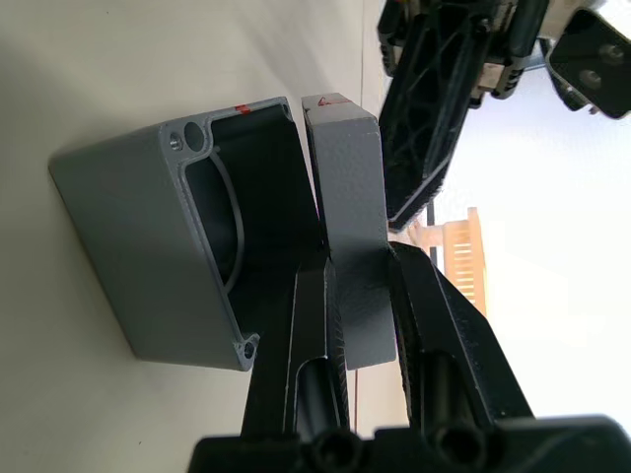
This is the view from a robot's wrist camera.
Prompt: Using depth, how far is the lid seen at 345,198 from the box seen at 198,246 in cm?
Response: 3.8 cm

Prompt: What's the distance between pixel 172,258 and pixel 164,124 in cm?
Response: 3.4 cm

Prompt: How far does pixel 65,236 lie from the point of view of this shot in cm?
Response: 10.5 cm

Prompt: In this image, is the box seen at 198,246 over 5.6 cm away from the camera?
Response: yes

